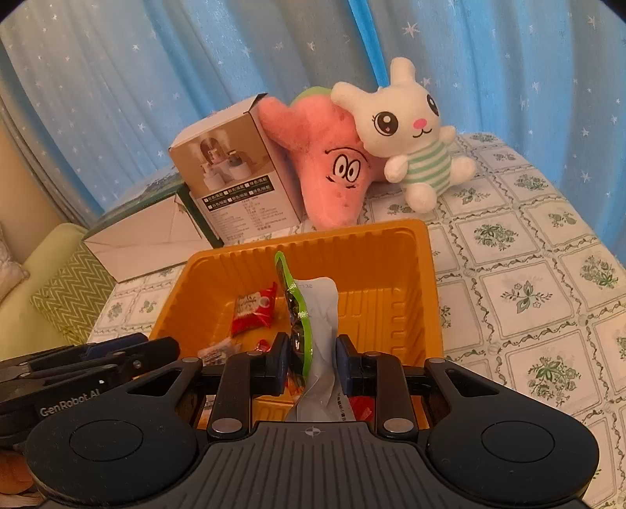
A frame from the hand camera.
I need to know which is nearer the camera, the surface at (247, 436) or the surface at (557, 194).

surface at (247, 436)

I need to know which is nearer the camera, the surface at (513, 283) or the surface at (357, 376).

surface at (357, 376)

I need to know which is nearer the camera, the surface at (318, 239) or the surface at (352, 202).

surface at (318, 239)

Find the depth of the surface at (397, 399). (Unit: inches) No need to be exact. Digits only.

3

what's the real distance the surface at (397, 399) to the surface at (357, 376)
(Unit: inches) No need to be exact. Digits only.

1

